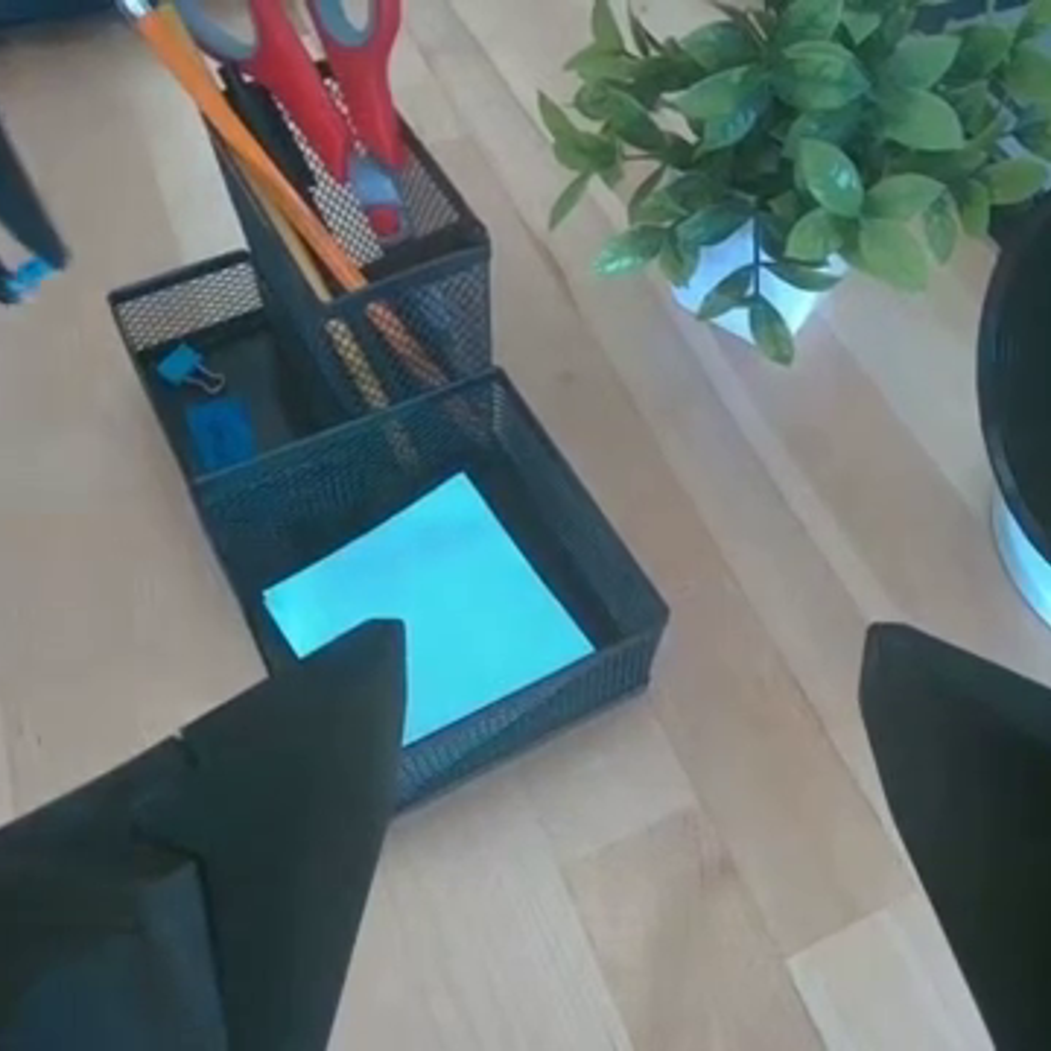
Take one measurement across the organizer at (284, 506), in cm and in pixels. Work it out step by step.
True size: about 11.2 cm
Edge pixels: (233, 590), (517, 394)
Size in the image = sqrt((517 - 233)^2 + (590 - 394)^2) = 345 px
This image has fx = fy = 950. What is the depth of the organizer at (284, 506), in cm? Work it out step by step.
Distance from the camera = focal length * true size / size in the image = 950 * 11.2 / 345 = 30.8 cm
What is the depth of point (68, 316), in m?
0.376
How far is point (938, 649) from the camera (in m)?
0.097
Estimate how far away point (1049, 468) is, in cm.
27.6
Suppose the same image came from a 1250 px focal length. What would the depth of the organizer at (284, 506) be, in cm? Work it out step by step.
Distance from the camera = focal length * true size / size in the image = 1250 * 11.2 / 345 = 40.6 cm
